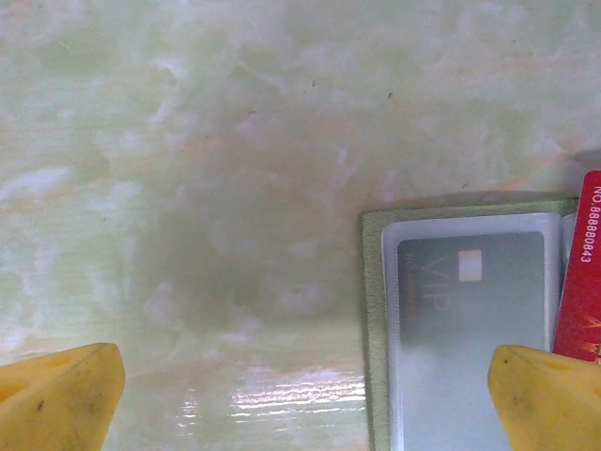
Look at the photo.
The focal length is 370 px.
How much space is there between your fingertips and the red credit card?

10.4 cm.

